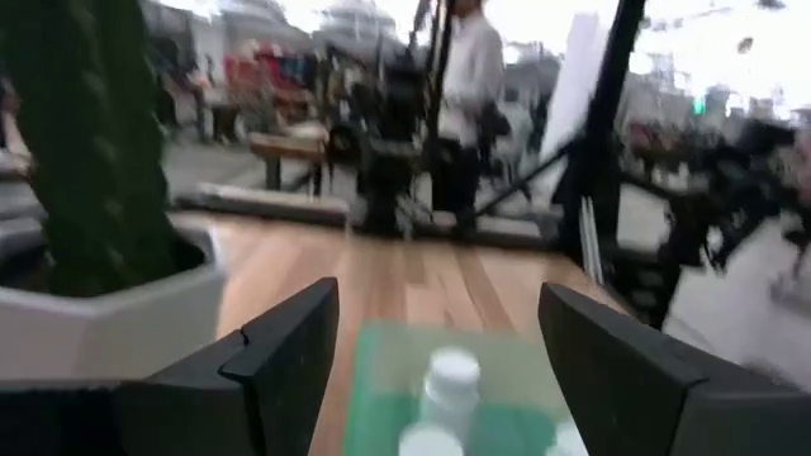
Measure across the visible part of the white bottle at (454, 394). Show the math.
Real size ≈ 4.0 cm
Edges: (423, 385), (478, 402)
Size in pixels = √((478 - 423)² + (402 - 385)²) = 58 px
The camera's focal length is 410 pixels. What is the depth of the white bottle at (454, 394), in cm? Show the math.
Distance = focal length · real size / size in pixels = 410 · 4.0 / 58 = 28.3 cm
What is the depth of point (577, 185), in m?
0.767
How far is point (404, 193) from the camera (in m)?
0.746
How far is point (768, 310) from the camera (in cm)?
305.2
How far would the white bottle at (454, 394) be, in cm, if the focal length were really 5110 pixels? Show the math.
Distance = focal length · real size / size in pixels = 5110 · 4.0 / 58 = 352.4 cm
